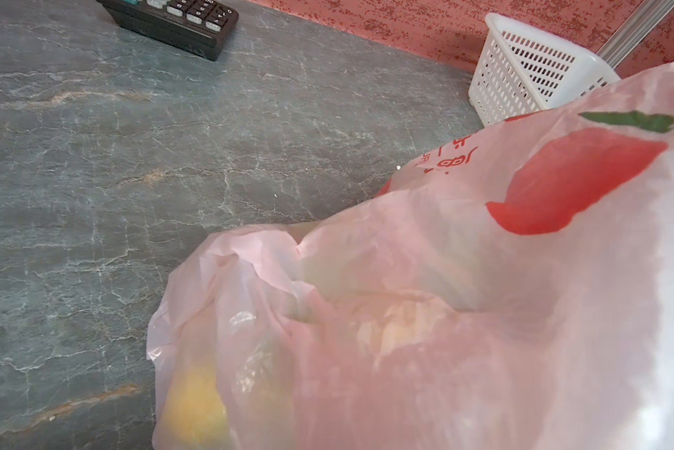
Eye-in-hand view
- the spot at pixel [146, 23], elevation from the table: 0.018m
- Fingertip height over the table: 0.157m
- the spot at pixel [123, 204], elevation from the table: 0.000m
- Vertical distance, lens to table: 0.258m
